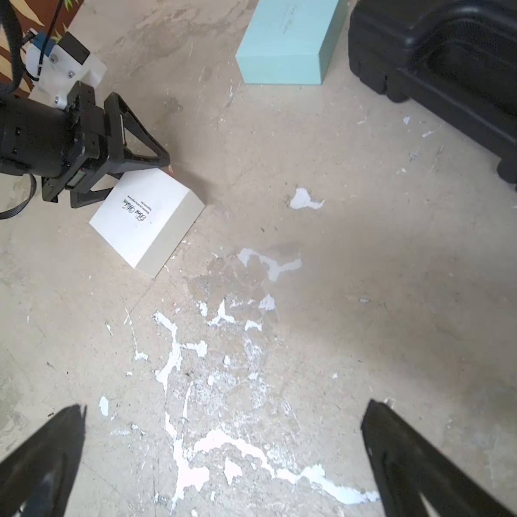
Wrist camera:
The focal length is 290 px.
I'm trying to aim at the box seen at 290,38 — tell me the sideways and up/down shift.
=> The alignment correction needed for the box seen at 290,38 in the gripper's frame is 6.8 cm to the right and 14.1 cm up.
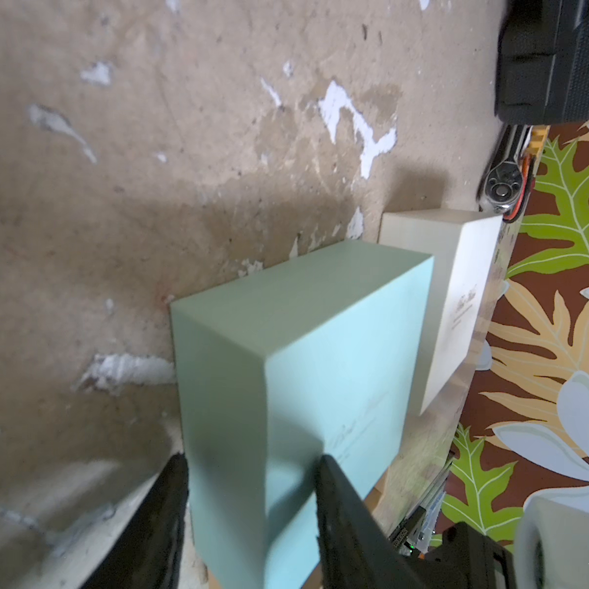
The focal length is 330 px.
I'm trying to aim at the white box seen at 449,234 — tell me the sideways and up/down shift.
=> The alignment correction needed for the white box seen at 449,234 in the gripper's frame is 8.5 cm to the right and 4.3 cm up.
